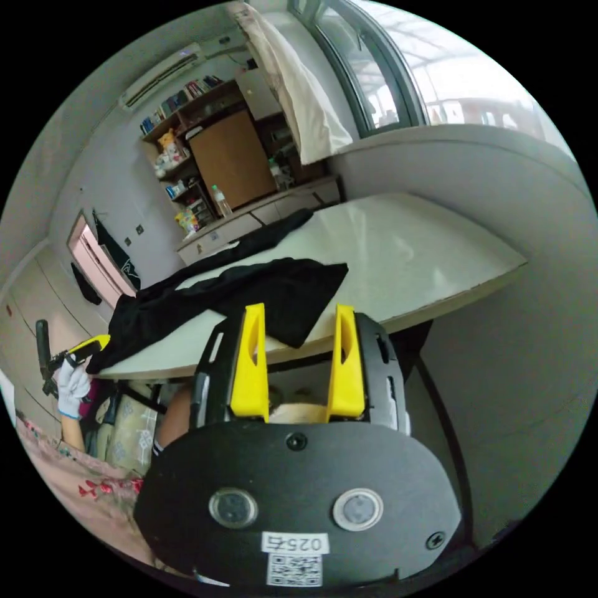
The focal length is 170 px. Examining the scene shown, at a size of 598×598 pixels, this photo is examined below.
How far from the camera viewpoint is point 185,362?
0.227m

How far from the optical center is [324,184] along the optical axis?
1.123 m

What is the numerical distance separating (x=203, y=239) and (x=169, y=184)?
2.902ft

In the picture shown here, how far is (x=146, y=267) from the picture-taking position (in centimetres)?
194.1

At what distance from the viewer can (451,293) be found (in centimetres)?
16.7

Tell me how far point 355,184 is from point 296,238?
90.6 centimetres

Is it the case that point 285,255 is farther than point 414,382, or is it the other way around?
point 414,382

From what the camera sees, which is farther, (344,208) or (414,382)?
(414,382)

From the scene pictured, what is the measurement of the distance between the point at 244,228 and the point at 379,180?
1.048 m

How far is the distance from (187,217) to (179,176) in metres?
0.515

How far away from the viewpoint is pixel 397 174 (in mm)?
515

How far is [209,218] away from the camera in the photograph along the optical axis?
1557 millimetres

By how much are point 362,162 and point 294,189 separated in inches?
22.87

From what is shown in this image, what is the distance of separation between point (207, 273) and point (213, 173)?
1.340 meters

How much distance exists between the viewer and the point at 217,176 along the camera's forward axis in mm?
1174

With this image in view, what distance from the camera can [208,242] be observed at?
1322 millimetres

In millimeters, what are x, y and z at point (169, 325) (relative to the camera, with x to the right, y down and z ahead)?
(-276, 42, 308)

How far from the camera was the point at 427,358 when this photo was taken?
0.797 metres

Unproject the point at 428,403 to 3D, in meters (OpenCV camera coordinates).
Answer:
(0.761, 0.575, 0.756)

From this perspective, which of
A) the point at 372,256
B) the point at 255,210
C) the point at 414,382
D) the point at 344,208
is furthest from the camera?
the point at 255,210

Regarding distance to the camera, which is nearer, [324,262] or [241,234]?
[324,262]

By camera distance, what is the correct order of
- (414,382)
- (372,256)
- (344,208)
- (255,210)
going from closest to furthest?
1. (372,256)
2. (344,208)
3. (414,382)
4. (255,210)

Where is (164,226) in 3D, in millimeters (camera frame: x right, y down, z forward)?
(-1698, -995, 1664)
